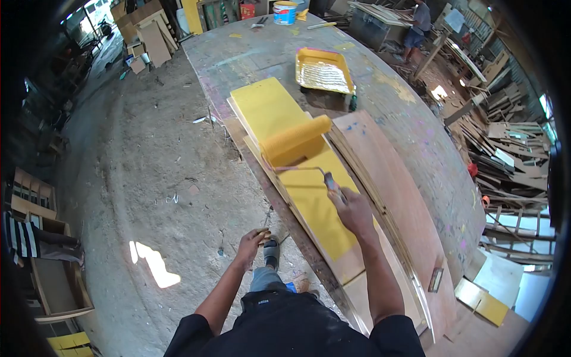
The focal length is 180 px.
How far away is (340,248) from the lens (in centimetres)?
48.0

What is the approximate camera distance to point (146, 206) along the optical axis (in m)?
1.376

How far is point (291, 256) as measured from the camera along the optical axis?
135.4cm

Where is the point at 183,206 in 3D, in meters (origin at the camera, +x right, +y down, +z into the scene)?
(-0.884, 0.185, 1.445)

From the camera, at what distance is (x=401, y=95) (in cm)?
84.8

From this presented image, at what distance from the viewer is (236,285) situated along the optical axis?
1.458 ft

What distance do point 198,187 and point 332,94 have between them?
129.6 cm

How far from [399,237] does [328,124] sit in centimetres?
49.8

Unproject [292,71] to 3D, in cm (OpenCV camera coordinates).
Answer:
(4.9, -61.4, 84.0)

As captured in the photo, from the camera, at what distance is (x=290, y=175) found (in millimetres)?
549

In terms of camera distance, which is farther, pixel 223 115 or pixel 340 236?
pixel 223 115

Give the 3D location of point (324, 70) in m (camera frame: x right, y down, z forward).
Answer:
(0.218, -0.613, 0.817)

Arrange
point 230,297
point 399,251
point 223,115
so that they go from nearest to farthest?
point 230,297, point 399,251, point 223,115

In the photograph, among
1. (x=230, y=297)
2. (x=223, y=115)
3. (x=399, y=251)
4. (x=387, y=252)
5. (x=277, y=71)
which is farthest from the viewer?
(x=277, y=71)

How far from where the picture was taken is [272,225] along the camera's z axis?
4.537 ft

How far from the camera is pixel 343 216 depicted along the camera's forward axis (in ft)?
1.332

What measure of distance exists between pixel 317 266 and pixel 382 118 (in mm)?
764

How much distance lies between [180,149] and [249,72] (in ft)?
3.758

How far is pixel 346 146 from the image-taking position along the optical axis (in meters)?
0.673

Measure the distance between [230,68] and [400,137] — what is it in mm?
972

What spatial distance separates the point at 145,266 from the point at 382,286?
1.785 meters

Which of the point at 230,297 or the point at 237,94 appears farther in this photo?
the point at 237,94

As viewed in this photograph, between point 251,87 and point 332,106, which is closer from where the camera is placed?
point 251,87
